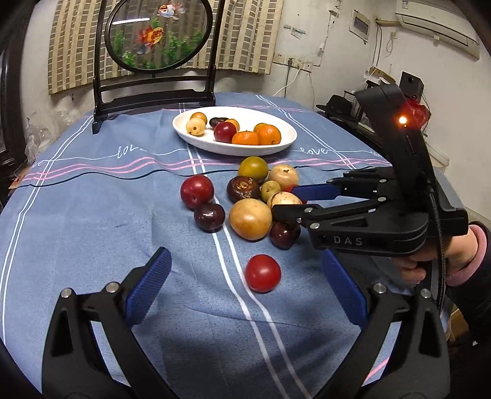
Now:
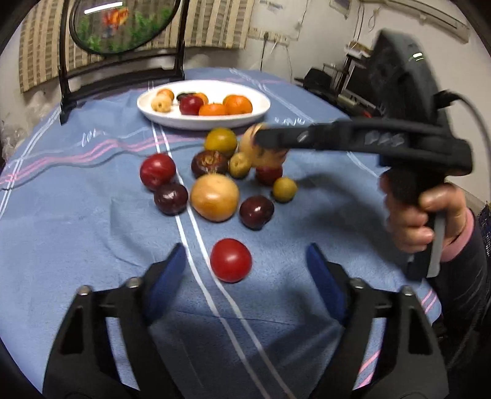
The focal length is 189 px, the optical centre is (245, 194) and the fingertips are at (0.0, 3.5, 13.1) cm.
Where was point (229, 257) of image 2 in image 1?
[261, 271]
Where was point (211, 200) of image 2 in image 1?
[248, 221]
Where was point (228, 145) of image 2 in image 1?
[260, 172]
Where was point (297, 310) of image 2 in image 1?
[317, 317]
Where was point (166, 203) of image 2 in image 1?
[206, 221]
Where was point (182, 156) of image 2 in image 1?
[217, 178]
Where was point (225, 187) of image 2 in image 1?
[261, 211]
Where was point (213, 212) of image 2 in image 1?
[248, 232]
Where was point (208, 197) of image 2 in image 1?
[246, 218]
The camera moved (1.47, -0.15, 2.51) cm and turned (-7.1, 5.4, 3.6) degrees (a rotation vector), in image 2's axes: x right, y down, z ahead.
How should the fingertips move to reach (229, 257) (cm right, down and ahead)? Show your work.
Same point in image 1: (261, 271)
Lens distortion: too large to triangulate
Estimated depth ≈ 12.3 cm
Right of the camera ≈ -1.1 cm
Down from the camera ≈ 4.3 cm
Offset = (right, down, depth) − fingertips = (-1.1, 4.3, 12.3) − (0.0, 3.5, 13.1) = (-1.1, 0.8, -0.8) cm
Between the fingers? yes
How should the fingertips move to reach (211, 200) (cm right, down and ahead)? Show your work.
Same point in image 1: (248, 221)
Lens distortion: small
Without the rotation = (248, 221) rotated by (7.1, -5.4, -3.6) degrees = (231, 198)
Parallax in x = 231 − 211 = 20 px
Pixels from centre = 231 − 245 = -14 px
Depth = (focal length × move right − pixels from centre × move ahead) ÷ parallax = (189 × 1.47 − (-14) × 2.51) ÷ 20 = (277.83 − (-35.14)) ÷ 20 = 312.97 ÷ 20 = 15.6 cm
Right of the camera = (x − centre x) × depth ÷ focal length = (211 − 245) × 15.6 ÷ 189 = -2.8 cm
Down from the camera = (y − centre y) × depth ÷ focal length = (200 − 194) × 15.6 ÷ 189 = 0.5 cm
Offset = (right, down, depth) − fingertips = (-2.8, 0.5, 15.6) − (0.0, 3.5, 13.1) = (-2.8, -3.0, 2.5) cm
Between the fingers? no
